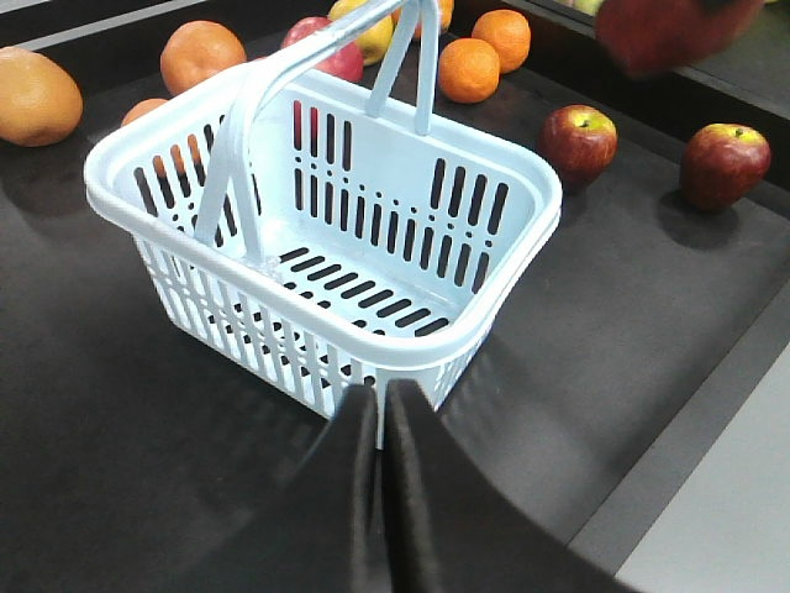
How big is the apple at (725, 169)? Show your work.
True size ≈ 7.7 cm
Opposite edges: (725, 124), (725, 206)
Size in the image = 206 - 124 = 82 px
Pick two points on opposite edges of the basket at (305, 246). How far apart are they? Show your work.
True size ≈ 25.3 cm
Opposite edges: (186, 331), (474, 129)
Size in the image = sqrt((474 - 186)^2 + (331 - 129)^2) = 352 px
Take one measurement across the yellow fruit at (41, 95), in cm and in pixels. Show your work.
True size ≈ 8.8 cm
Opposite edges: (41, 54), (41, 145)
Size in the image = 145 - 54 = 91 px
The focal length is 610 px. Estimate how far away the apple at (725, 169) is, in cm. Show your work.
Depth = focal length * true size / size in the image = 610 * 7.7 / 82 = 57.3 cm
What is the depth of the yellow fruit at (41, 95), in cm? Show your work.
Depth = focal length * true size / size in the image = 610 * 8.8 / 91 = 59.0 cm
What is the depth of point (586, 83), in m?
0.75
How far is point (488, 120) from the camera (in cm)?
71.6
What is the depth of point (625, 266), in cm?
55.0
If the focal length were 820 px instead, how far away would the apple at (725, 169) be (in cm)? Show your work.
Depth = focal length * true size / size in the image = 820 * 7.7 / 82 = 77.0 cm
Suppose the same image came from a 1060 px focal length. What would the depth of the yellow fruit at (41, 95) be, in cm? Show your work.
Depth = focal length * true size / size in the image = 1060 * 8.8 / 91 = 102.5 cm
